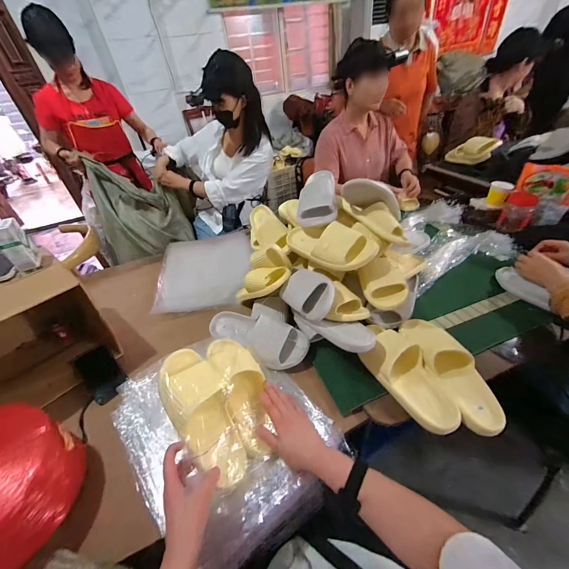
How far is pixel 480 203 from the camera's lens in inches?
46.83

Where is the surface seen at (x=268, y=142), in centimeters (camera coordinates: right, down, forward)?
(-7.5, -66.2, 126.0)

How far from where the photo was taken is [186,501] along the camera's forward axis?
15.30 inches

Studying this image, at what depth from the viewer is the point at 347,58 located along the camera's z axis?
4.137ft

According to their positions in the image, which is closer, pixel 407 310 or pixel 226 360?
pixel 226 360

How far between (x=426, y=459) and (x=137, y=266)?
142.8 cm

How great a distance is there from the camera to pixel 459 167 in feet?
4.780

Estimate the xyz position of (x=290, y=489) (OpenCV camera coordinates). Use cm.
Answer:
(1.1, 35.2, 46.5)

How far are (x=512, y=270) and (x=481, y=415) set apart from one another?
0.518 meters

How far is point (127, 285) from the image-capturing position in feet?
3.608

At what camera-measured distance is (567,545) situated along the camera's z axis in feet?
2.797

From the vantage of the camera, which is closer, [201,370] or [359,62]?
[201,370]

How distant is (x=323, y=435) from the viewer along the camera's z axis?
0.529m

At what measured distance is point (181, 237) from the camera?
4.545ft

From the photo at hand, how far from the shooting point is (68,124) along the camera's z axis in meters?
1.387

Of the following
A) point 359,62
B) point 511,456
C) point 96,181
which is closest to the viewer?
point 511,456

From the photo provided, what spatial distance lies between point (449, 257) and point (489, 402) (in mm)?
561

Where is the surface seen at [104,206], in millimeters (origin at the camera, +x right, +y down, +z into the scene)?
(-911, -396, 1370)

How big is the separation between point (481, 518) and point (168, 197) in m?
1.874

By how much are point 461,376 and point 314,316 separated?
0.329m

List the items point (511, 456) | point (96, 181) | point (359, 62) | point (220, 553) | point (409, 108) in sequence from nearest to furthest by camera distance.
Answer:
1. point (220, 553)
2. point (511, 456)
3. point (359, 62)
4. point (96, 181)
5. point (409, 108)

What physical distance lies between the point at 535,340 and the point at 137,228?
1565mm
